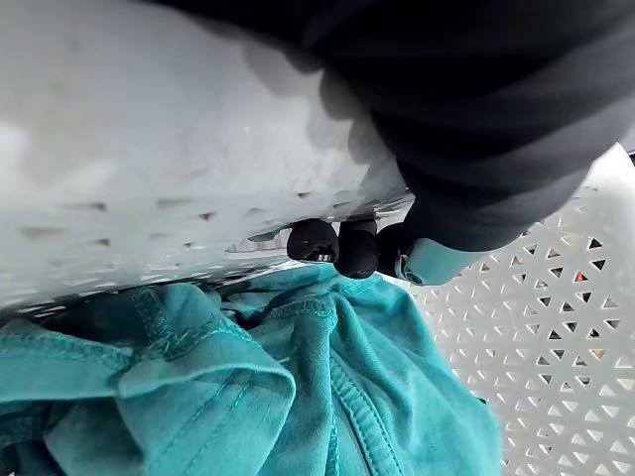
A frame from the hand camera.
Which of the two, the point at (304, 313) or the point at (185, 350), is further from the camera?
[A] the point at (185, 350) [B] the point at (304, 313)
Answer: B
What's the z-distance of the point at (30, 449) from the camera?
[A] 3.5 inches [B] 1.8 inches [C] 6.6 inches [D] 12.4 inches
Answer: A
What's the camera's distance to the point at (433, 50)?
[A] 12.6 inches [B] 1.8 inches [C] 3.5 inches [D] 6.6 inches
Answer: B
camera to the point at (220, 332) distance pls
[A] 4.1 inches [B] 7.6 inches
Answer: A
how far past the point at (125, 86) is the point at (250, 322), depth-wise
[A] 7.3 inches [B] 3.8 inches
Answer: B
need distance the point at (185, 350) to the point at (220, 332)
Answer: 0.5 inches.
